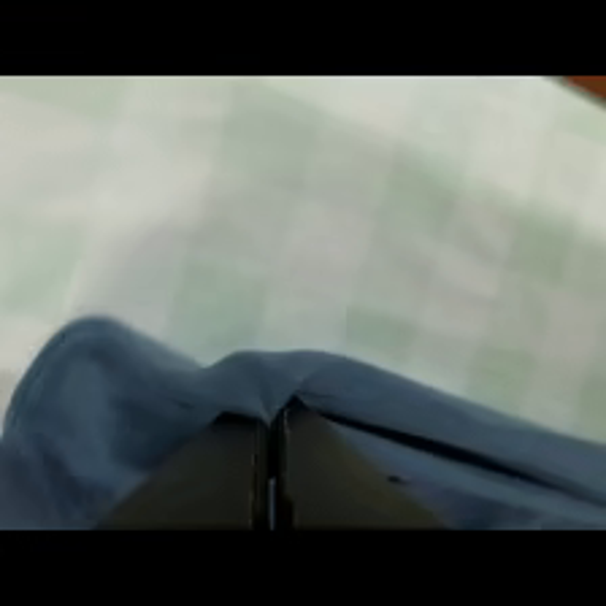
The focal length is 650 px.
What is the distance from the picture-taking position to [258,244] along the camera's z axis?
0.271 m

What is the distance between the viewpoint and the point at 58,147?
0.240 metres

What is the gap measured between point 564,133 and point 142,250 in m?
0.217

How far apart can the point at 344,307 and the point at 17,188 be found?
0.465ft

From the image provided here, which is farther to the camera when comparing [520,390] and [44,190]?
[520,390]

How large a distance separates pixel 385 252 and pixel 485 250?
0.056 m

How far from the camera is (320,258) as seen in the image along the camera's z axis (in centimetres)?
28.2

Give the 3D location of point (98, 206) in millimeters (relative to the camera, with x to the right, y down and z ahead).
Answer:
(-70, -41, 248)

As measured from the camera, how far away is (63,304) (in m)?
0.249

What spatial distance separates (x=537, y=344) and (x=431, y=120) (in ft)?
0.413

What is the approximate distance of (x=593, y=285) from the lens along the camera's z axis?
34.2 centimetres

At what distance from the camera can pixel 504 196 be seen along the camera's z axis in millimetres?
315

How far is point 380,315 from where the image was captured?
0.296 m

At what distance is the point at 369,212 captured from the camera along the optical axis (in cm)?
28.9

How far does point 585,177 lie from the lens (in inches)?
13.05

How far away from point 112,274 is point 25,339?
40mm

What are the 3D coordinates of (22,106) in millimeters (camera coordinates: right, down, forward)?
(-93, -74, 234)

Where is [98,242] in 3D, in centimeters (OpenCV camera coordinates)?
(-7.0, -2.7, 25.0)

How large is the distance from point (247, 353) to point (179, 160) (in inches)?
3.32
